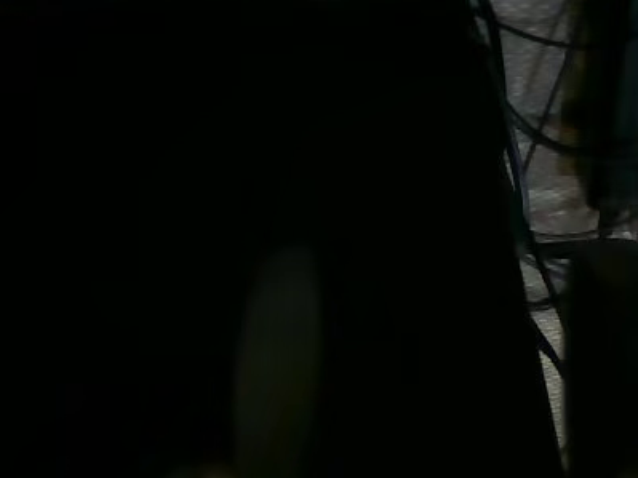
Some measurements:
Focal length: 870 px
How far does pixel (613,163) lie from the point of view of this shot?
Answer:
24.8 inches or so.
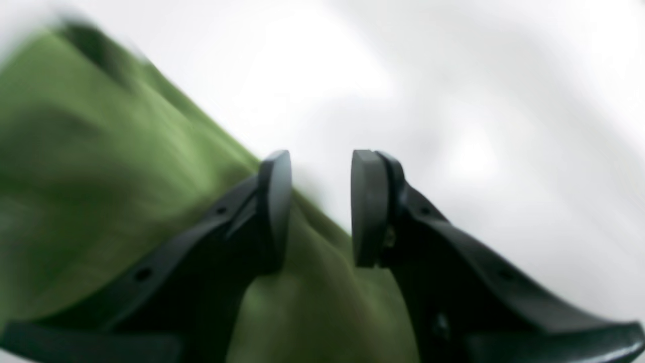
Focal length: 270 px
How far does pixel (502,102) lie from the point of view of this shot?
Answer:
6.6 inches or so.
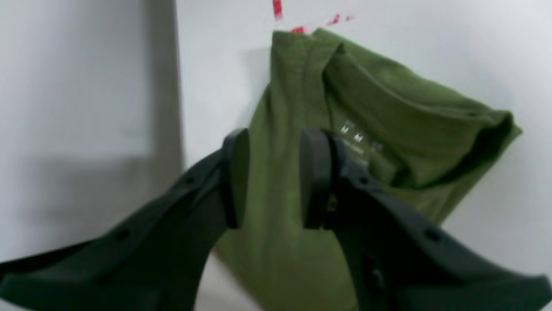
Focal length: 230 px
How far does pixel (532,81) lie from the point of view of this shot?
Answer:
6.6 inches or so.
